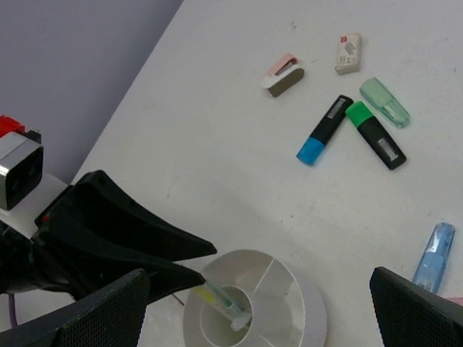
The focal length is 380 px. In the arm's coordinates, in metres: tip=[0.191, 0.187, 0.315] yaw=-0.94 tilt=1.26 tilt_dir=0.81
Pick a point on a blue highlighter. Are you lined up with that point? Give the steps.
Blue highlighter: at (433, 255)
Where the gripper would land if lowered straight down: (398, 322)
Offset right in the image ≈ 0.045 m
Offset up in the image ≈ 0.068 m
Image right, in the arm's axes = (cos(yaw), sin(yaw)) = (cos(-0.94), sin(-0.94)) = (0.590, -0.808)
Image up, in the arm's axes = (-sin(yaw), cos(yaw)) = (0.808, 0.590)
Move = offset right · image right + offset up · image up = 0.045 · (0.590, -0.808) + 0.068 · (0.808, 0.590) = (0.081, 0.004) m
New position = tip + move = (0.191, 0.187) + (0.081, 0.004) = (0.272, 0.191) m
Length of the move = √(0.081² + 0.004²) = 0.081 m
Lined up (within 0.02 m)? 0.081 ≥ 0.02, so no
